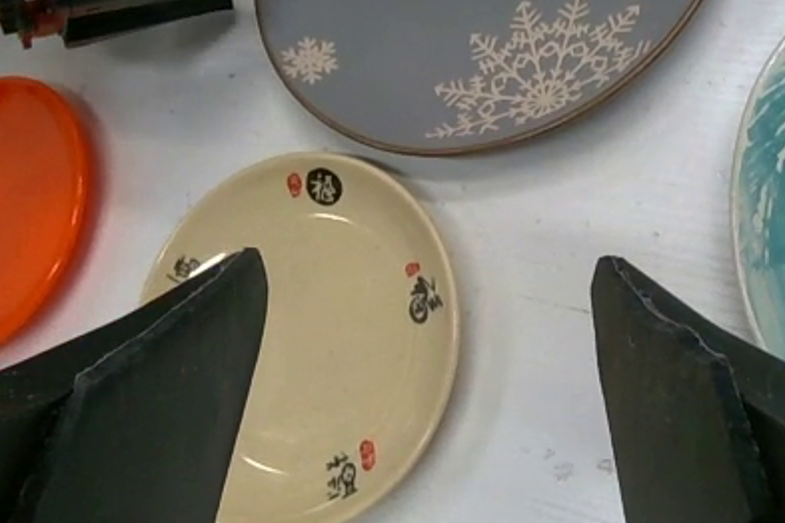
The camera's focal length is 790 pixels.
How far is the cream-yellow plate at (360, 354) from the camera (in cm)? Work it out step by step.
True size ≈ 14.8 cm
Edges: (258, 164), (370, 505)
Size in pixels = √((370 − 258)² + (505 − 164)²) = 359 px
Distance = focal length × true size ÷ size in pixels = 790 × 14.8 ÷ 359 = 32.6 cm
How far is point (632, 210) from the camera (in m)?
0.29
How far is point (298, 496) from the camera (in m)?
0.30
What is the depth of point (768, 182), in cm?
25.1
